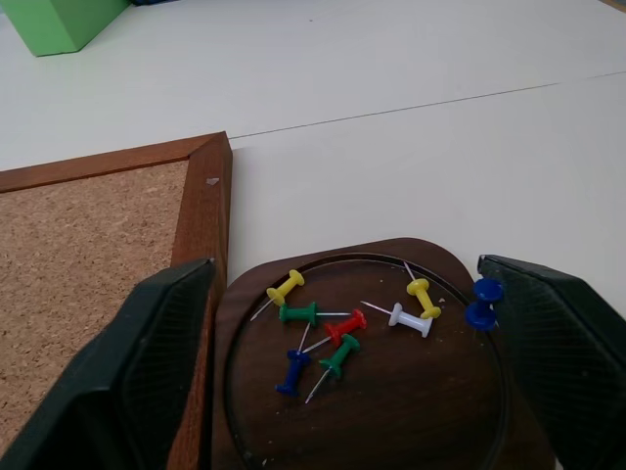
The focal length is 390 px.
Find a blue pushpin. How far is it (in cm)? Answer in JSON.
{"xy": [487, 289], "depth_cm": 9.3}
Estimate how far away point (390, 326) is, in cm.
13.3
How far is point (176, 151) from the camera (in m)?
0.206
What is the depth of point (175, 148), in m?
0.209
